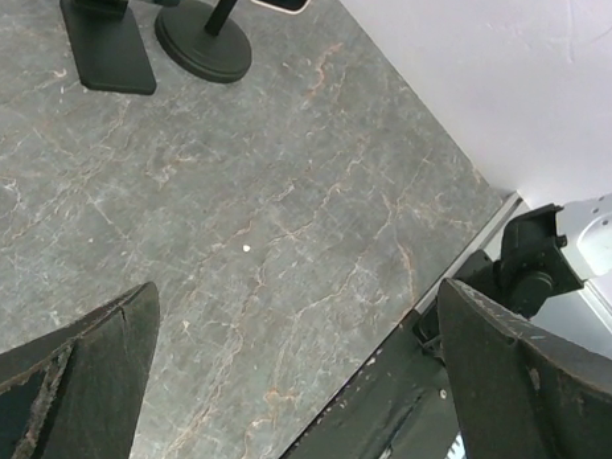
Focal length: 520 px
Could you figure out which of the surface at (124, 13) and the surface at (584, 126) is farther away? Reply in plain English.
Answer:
It would be the surface at (584, 126).
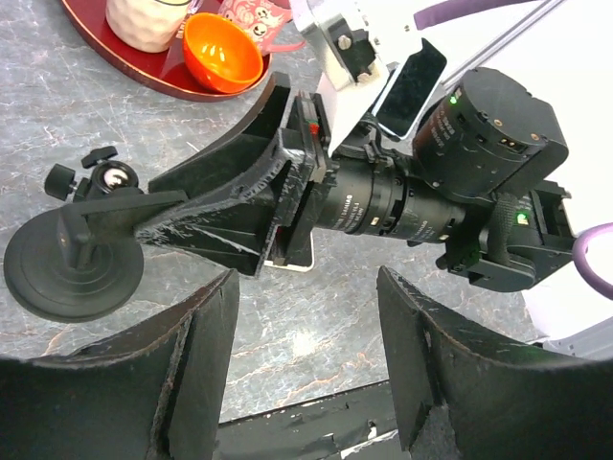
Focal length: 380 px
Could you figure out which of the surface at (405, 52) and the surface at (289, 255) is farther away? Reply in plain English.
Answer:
It would be the surface at (289, 255).
